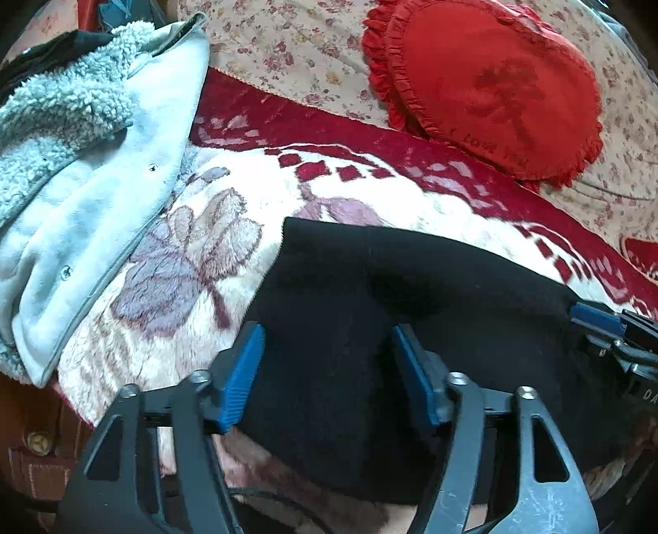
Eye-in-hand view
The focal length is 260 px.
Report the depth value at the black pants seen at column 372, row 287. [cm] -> Roughly 12.6cm.
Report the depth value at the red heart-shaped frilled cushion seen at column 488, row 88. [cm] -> Roughly 22.3cm.
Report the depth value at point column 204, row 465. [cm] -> Roughly 4.1cm.
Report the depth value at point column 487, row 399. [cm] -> Roughly 6.6cm.
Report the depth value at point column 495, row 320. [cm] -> Roughly 11.3cm.
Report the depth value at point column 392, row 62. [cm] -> Roughly 25.9cm.
